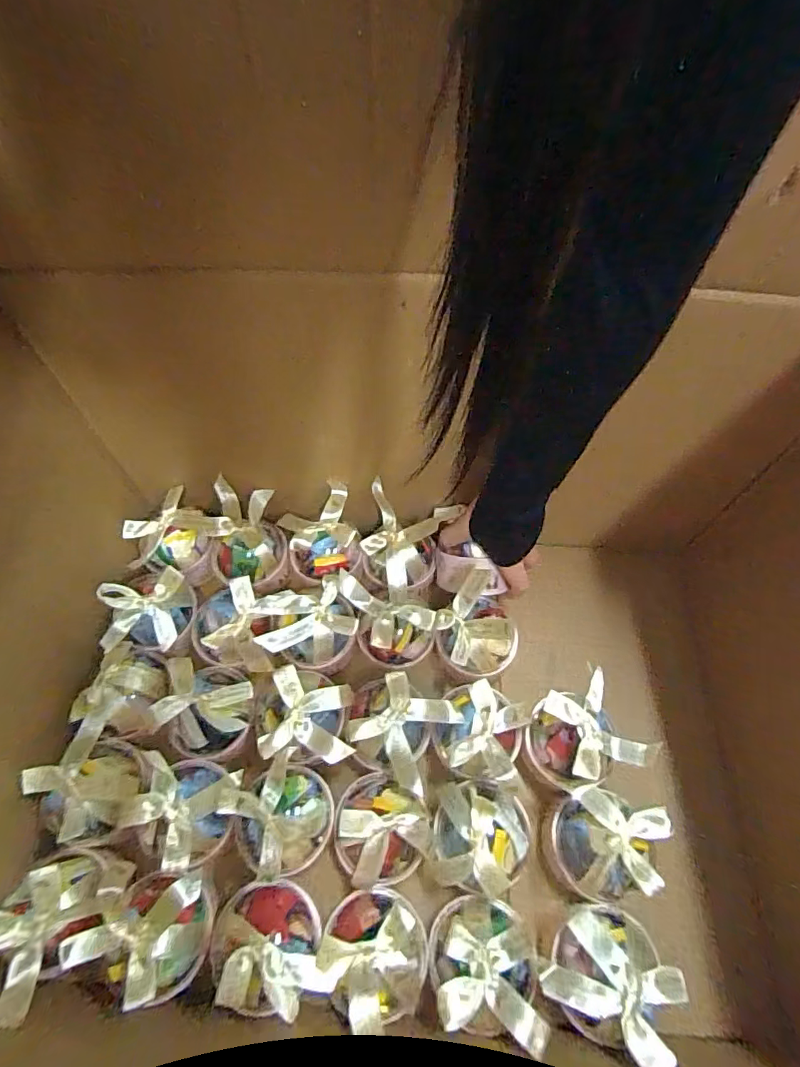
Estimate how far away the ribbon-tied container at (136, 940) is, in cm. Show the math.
Endpoints: (66, 973), (194, 871)
Actual size ≈ 12.3 cm
Size in the image = sqrt((194 - 66)^2 + (973 - 871)^2) = 164 px
Focal length ≈ 500 px
Distance = focal length * actual size / size in the image = 500 * 12.3 / 164 = 37.5 cm
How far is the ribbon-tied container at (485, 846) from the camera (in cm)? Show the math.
Endpoints: (489, 785), (490, 898)
Actual size ≈ 9.8 cm
Size in the image = sqrt((490 - 489)^2 + (898 - 785)^2) = 113 px
Distance = focal length * actual size / size in the image = 500 * 9.8 / 113 = 43.4 cm
